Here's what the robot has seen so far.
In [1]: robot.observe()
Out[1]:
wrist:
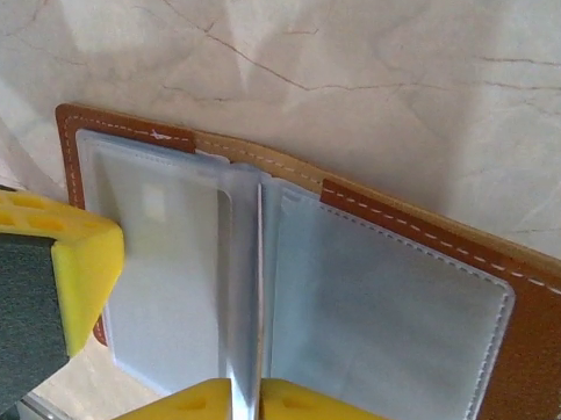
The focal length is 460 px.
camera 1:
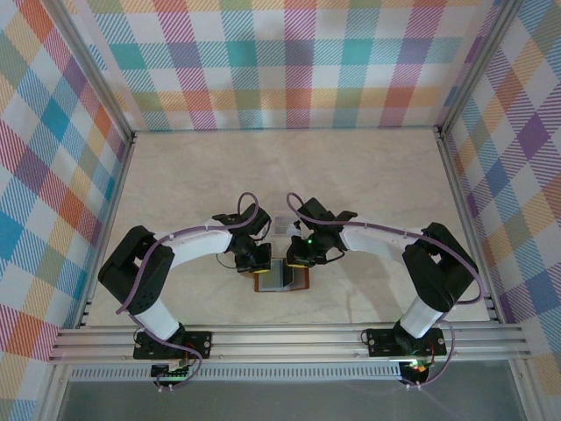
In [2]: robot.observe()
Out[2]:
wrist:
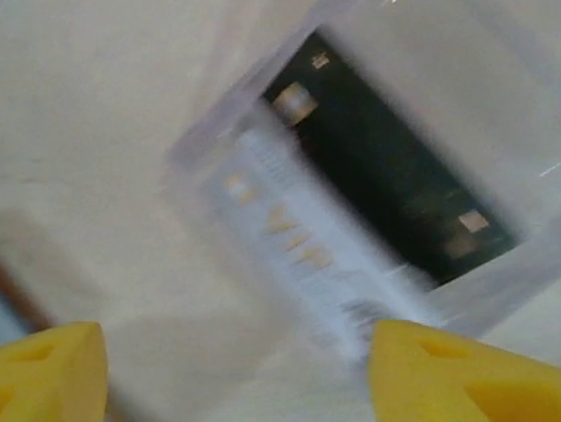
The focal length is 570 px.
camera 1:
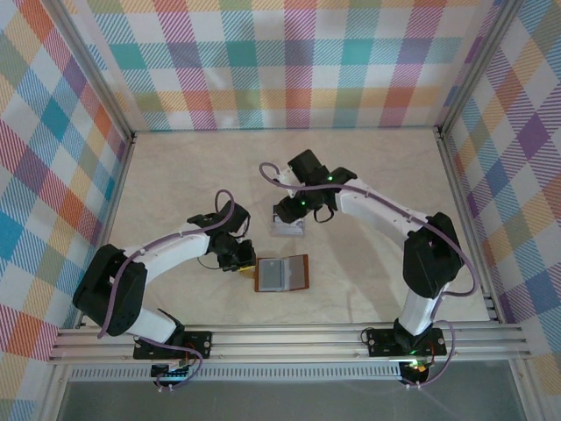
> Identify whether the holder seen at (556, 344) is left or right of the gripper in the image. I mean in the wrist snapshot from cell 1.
From what I can see, right.
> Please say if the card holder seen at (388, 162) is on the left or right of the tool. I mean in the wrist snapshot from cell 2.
Right, I think.
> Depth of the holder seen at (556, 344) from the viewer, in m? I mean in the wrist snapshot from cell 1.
That's 0.087 metres.
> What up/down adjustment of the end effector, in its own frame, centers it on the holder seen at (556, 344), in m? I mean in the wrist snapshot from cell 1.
Jog 0.014 metres up.
